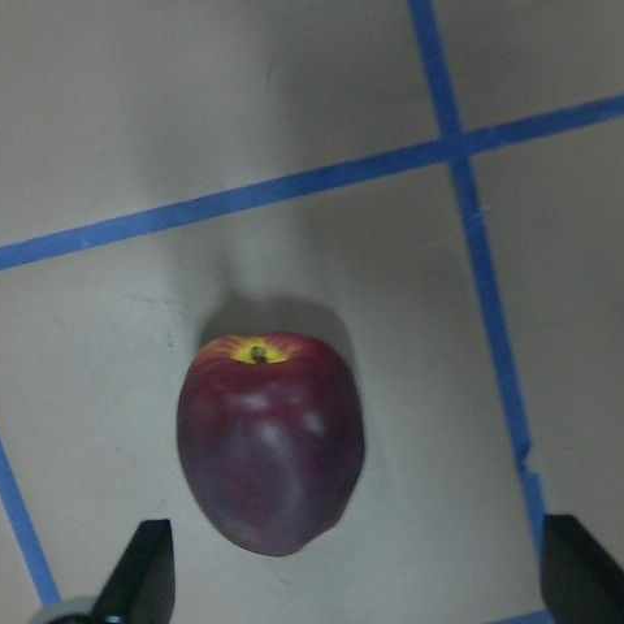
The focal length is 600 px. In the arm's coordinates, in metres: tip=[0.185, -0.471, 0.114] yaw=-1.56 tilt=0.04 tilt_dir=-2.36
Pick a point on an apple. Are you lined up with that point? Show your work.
Apple: at (271, 443)
Spot straight below the gripper: (334, 437)
Error right in the image ≈ -0.024 m
Error up in the image ≈ -0.001 m
Image right, in the arm's axes = (cos(yaw), sin(yaw)) = (cos(-1.56), sin(-1.56)) = (0.011, -1.000)
Image up, in the arm's axes = (-sin(yaw), cos(yaw)) = (1.000, 0.011)
Move = error right * image right + error up * image up = -0.024 * (0.011, -1.000) + (-0.001) * (1.000, 0.011) = (-0.001, 0.024) m
New position = tip + move = (0.185, -0.471) + (-0.001, 0.024) = (0.184, -0.447) m
Distance to move = sqrt((-0.001)^2 + 0.024^2) = 0.024 m
Lined up (within 0.02 m)? 0.024 >= 0.02, so no
